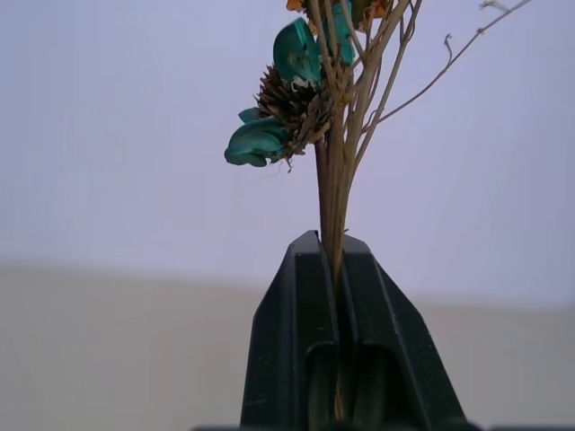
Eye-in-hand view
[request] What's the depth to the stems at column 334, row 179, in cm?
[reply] 8.2
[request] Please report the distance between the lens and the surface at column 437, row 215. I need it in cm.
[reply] 62.4
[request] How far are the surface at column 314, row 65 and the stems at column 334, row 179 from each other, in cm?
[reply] 2.9
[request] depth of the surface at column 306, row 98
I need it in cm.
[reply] 8.9
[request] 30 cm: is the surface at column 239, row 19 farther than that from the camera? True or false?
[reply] True
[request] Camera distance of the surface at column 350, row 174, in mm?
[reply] 83
